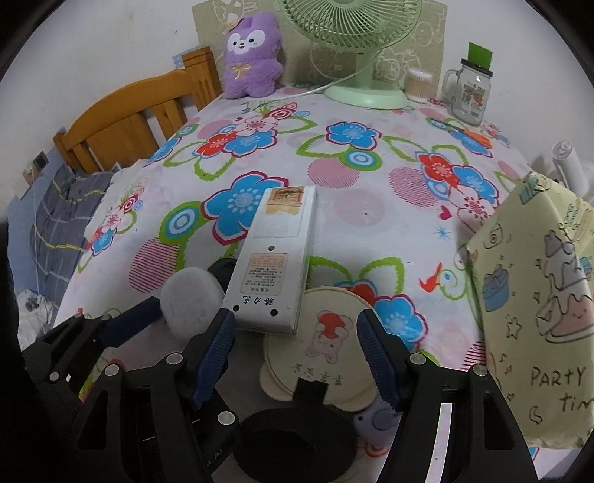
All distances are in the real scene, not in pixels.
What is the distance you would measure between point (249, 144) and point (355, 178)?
0.496ft

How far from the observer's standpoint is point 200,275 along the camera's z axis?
0.144 meters

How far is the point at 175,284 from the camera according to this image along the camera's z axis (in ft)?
0.470

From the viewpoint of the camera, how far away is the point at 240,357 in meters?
0.133

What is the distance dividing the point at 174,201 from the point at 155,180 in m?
0.077

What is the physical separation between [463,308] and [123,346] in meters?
0.268

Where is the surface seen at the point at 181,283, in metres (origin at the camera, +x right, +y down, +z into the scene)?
(-0.078, 0.020, 0.143)

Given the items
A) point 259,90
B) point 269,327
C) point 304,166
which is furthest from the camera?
point 259,90

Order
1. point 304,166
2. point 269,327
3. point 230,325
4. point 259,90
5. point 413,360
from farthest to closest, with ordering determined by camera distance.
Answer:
point 259,90 → point 304,166 → point 269,327 → point 230,325 → point 413,360

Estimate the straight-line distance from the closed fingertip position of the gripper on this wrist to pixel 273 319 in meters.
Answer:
0.015

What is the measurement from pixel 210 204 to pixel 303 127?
176 millimetres

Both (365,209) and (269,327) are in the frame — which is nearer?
(269,327)

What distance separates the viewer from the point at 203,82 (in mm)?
421

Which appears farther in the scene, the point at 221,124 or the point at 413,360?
the point at 221,124

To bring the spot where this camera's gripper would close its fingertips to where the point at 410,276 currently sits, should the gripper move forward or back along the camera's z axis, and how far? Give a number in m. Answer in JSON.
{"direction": "forward", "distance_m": 0.023}

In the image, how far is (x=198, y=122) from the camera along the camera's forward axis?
1.158ft

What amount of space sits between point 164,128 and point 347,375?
77.5cm

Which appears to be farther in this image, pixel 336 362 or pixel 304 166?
pixel 304 166

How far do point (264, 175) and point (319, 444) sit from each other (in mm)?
234

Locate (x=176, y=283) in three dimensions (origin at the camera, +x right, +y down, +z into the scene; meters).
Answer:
(-0.082, 0.020, 0.143)

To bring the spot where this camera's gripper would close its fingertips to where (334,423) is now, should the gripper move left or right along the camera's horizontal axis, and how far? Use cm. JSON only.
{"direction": "right", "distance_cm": 2.1}

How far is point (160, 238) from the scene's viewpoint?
0.196 meters

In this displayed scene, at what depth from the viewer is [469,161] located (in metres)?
0.233

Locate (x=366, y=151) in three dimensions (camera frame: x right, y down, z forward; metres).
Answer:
(0.085, -0.123, 0.244)

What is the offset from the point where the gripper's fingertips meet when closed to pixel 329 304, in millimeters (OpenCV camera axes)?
(20, -5, 9)

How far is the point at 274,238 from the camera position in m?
0.154

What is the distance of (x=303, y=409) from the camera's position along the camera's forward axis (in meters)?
0.108
